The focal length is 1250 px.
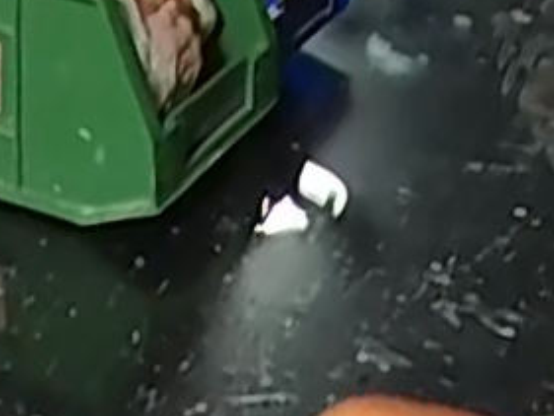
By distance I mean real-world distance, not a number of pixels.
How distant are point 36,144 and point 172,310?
0.261 ft

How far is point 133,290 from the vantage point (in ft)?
1.304

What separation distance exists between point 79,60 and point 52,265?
68 mm

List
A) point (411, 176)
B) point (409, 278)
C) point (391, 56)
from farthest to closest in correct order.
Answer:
1. point (391, 56)
2. point (411, 176)
3. point (409, 278)

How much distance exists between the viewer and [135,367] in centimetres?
36.9

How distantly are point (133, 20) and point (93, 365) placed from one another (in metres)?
0.110

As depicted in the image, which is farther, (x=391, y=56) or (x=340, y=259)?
(x=391, y=56)

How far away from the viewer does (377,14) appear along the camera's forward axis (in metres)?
0.640

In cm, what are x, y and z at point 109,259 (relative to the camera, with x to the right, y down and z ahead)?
(-5.6, 1.7, 41.6)

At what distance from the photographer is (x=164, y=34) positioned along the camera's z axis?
415mm

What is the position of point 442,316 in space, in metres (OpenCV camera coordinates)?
(0.052, 0.034, 0.401)

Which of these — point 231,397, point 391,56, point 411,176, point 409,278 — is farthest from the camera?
point 391,56

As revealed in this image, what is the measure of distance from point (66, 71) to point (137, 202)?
48 mm

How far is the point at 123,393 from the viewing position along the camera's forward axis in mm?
359

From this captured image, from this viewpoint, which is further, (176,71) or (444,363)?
(176,71)

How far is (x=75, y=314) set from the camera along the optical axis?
1.271 ft

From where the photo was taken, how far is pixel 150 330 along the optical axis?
383 millimetres

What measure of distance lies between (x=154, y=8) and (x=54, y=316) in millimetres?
108

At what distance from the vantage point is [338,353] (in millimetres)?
380

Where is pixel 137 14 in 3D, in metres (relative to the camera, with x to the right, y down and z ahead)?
(-0.045, -0.062, 0.401)

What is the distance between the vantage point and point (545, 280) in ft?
1.386

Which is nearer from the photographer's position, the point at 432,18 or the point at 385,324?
the point at 385,324

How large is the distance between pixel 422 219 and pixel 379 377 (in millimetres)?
93
